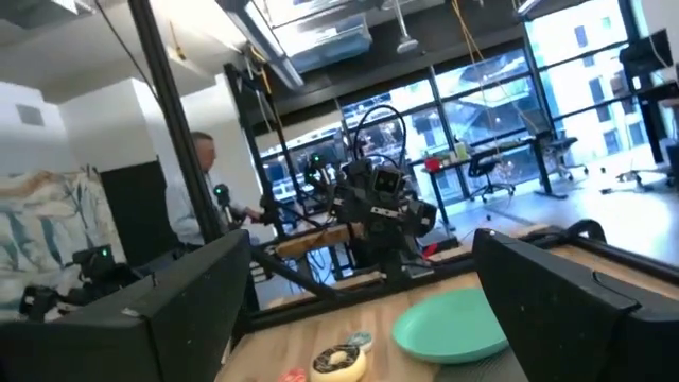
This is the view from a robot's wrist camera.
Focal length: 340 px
Input: Work out how far the spot at pixel (658, 122) is from the camera's viewpoint. No need to be exact.
Output: Around 346 centimetres.
Input: Work out how far the spot at pixel (36, 19) is from the camera's viewpoint. No need to be exact.
Output: Around 251 centimetres.
Input: Work out how far the spot at pixel (541, 98) is from the camera's viewpoint. No need to be exact.
Output: Around 428 centimetres.
